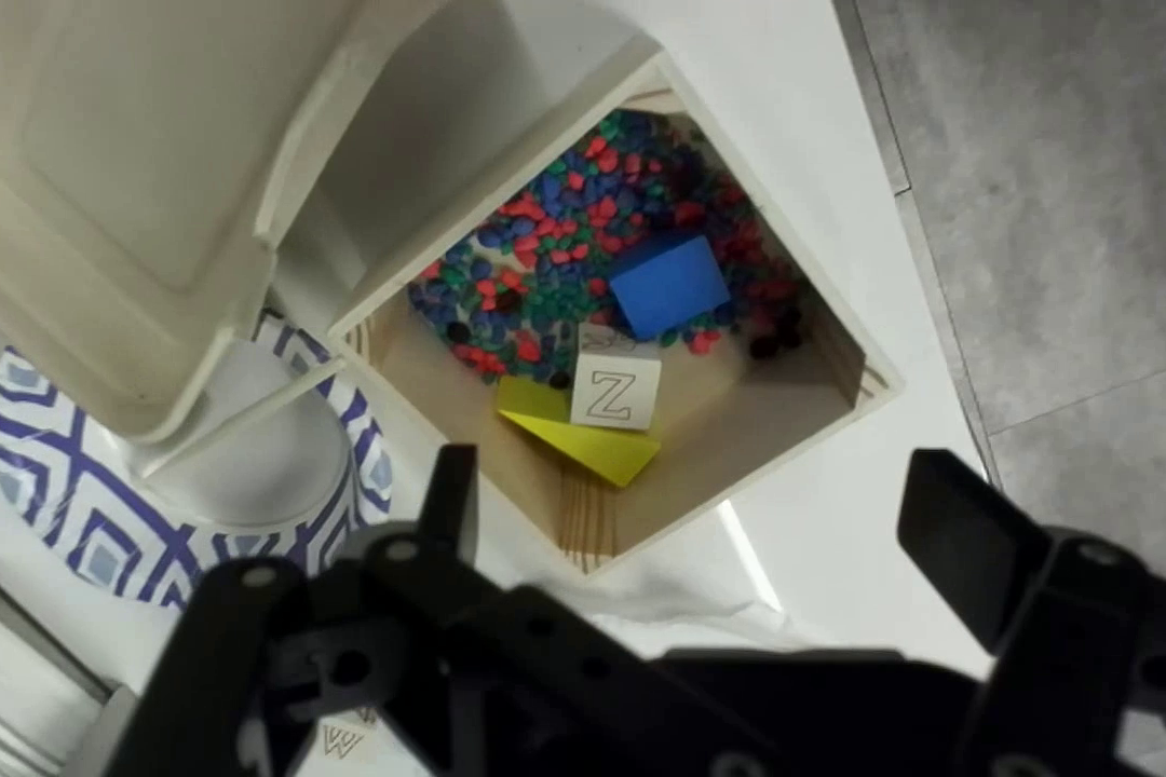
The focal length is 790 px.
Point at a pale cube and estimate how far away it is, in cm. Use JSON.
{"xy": [613, 392], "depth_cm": 28.7}
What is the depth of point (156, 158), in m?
0.24
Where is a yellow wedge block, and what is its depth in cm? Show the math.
Location: (587, 437)
Edge pixels: (501, 379), (644, 468)
Apparent size = sqrt((644 - 501)^2 + (468 - 379)^2) = 168 px
True size ≈ 6.6 cm
Depth = focal length * true size / apparent size = 790 * 6.6 / 168 = 31.0 cm
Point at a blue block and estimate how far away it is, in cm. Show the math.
Location: (669, 286)
Edge pixels: (618, 309), (713, 256)
Apparent size = sqrt((713 - 618)^2 + (309 - 256)^2) = 109 px
True size ≈ 3.7 cm
Depth = focal length * true size / apparent size = 790 * 3.7 / 109 = 26.8 cm
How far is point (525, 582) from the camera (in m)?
0.37
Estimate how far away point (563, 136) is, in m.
0.22
